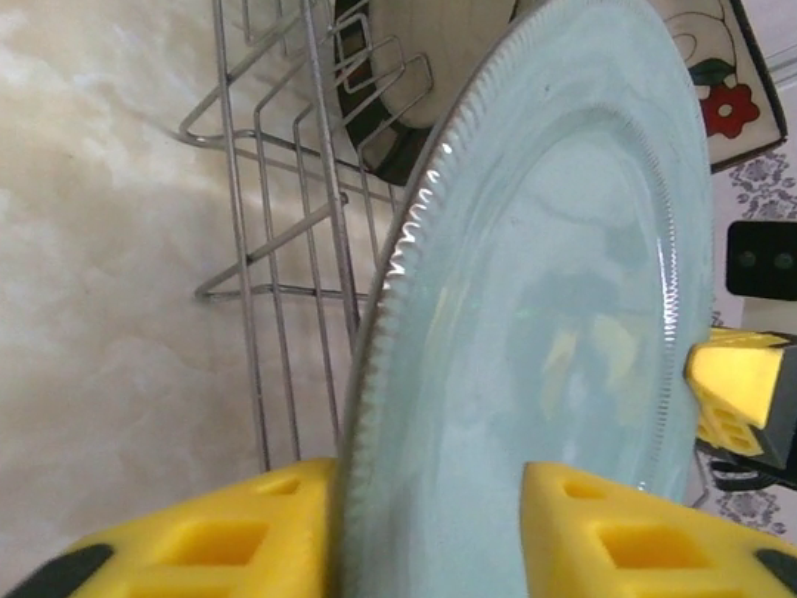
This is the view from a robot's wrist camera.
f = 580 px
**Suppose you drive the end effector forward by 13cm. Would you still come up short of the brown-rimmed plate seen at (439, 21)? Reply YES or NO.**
YES

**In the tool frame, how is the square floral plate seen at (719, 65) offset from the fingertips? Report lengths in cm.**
19.1cm to the right, 3.0cm up, 33.9cm forward

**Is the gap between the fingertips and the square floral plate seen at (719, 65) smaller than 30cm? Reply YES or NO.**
NO

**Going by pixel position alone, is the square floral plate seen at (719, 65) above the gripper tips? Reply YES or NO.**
YES

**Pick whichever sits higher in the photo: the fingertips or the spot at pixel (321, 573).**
the fingertips

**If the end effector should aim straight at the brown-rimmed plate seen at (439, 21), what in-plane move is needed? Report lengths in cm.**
0.3cm to the right, 5.8cm up

